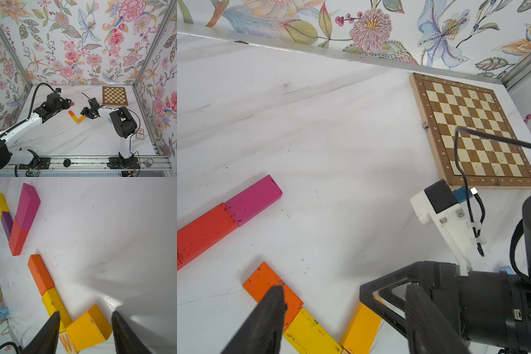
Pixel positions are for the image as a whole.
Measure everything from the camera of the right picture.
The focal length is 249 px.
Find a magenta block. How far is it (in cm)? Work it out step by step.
Pixel: (254, 197)
Opposite edges: (247, 189), (261, 211)
Size in the image = √((261 − 247)² + (211 − 189)²) = 26 px
Real size ≈ 3.0 cm
Depth = focal length × real size / size in the image = 249 × 3.0 / 26 = 28.7 cm
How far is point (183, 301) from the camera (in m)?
0.239
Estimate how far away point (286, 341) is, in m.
0.254
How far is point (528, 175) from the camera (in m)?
0.507
